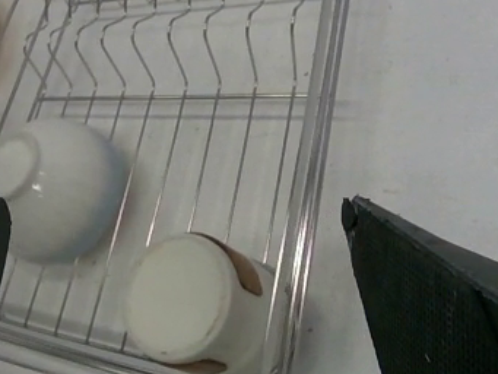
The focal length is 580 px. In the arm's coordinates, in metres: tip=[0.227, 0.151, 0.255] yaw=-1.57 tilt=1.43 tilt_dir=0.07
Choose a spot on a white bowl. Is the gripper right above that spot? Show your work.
White bowl: at (57, 173)
Spot straight below the gripper: (372, 351)
Offset right in the picture ≈ -0.179 m
Offset up in the picture ≈ 0.122 m
Picture right, in the arm's axes = (cos(yaw), sin(yaw)) = (cos(-1.57), sin(-1.57)) = (0.001, -1.000)
Picture up, in the arm's axes = (-sin(yaw), cos(yaw)) = (1.000, 0.001)
Move = offset right × picture right + offset up × picture up = -0.179 × (0.001, -1.000) + 0.122 × (1.000, 0.001) = (0.122, 0.179) m
New position = tip + move = (0.227, 0.151) + (0.122, 0.179) = (0.349, 0.330) m
Distance to move = √(0.122² + 0.179²) = 0.217 m
Lined up (within 0.02 m)? 0.217 ≥ 0.02, so no
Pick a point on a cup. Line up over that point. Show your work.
Cup: at (197, 298)
Spot straight below the gripper: (372, 351)
Offset right in the picture ≈ -0.057 m
Offset up in the picture ≈ 0.012 m
Picture right, in the arm's axes = (cos(yaw), sin(yaw)) = (cos(-1.57), sin(-1.57)) = (0.001, -1.000)
Picture up, in the arm's axes = (-sin(yaw), cos(yaw)) = (1.000, 0.001)
Move = offset right × picture right + offset up × picture up = -0.057 × (0.001, -1.000) + 0.012 × (1.000, 0.001) = (0.012, 0.057) m
New position = tip + move = (0.227, 0.151) + (0.012, 0.057) = (0.239, 0.208) m
Distance to move = √(0.012² + 0.057²) = 0.058 m
Already lined up (within 0.02 m)? 0.058 ≥ 0.02, so no
